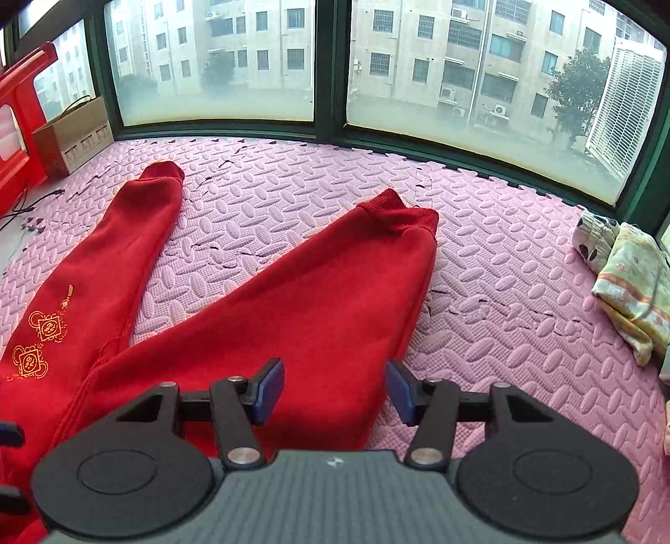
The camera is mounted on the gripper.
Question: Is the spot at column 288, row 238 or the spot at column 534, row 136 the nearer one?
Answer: The spot at column 288, row 238

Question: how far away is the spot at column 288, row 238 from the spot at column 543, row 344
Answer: 26.4 centimeters

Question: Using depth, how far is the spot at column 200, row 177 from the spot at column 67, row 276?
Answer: 23.4 centimeters

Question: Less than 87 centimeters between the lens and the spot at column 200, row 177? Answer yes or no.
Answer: Yes

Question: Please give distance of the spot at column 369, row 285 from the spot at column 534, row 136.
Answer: 43.9 centimeters

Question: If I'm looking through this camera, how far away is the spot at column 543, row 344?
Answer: 22.7 centimeters

